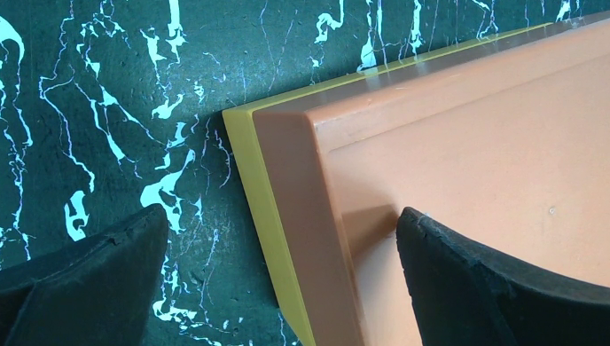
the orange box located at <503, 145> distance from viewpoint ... 6.6 in
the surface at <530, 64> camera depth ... 6.4 in
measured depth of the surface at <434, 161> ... 6.0 in
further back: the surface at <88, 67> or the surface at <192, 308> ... the surface at <192, 308>
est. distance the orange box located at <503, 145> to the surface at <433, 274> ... 3.2 in
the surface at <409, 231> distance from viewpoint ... 5.4 in
